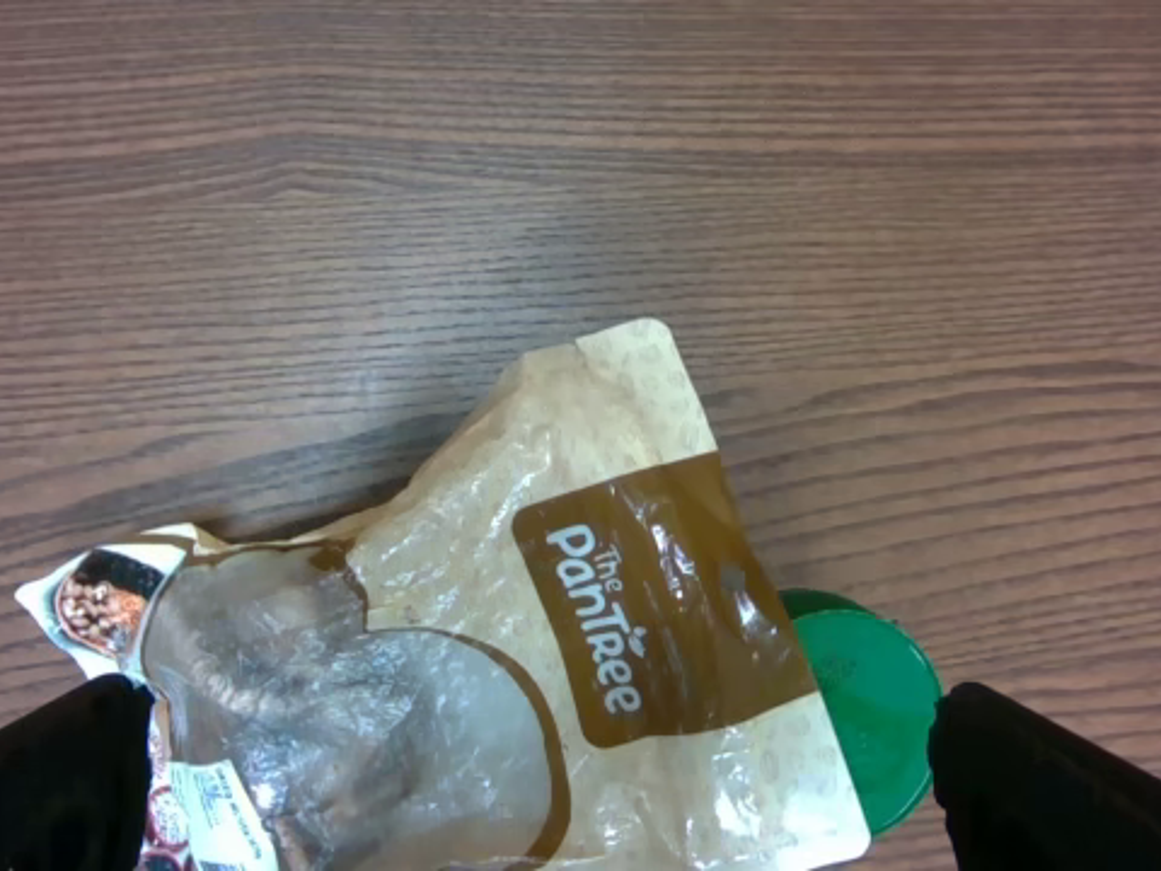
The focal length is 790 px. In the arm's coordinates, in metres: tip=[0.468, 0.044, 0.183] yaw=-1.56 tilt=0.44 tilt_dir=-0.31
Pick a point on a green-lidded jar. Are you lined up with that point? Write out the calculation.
Green-lidded jar: pixel (874, 673)
Spot straight below the gripper: (494, 555)
Offset right in the image: about 0.101 m
Offset up in the image: about -0.030 m
Image right, in the arm's axes = (cos(yaw), sin(yaw)) = (cos(-1.56), sin(-1.56)) = (0.011, -1.000)
Image up, in the arm's axes = (-sin(yaw), cos(yaw)) = (1.000, 0.011)
Move = offset right * image right + offset up * image up = 0.101 * (0.011, -1.000) + (-0.030) * (1.000, 0.011) = (-0.029, -0.101) m
Target = tip + move = (0.468, 0.044) + (-0.029, -0.101) = (0.439, -0.057) m
Distance to move = sqrt((-0.029)^2 + (-0.101)^2) = 0.105 m
Lined up (within 0.02 m)? 0.105 >= 0.02, so no
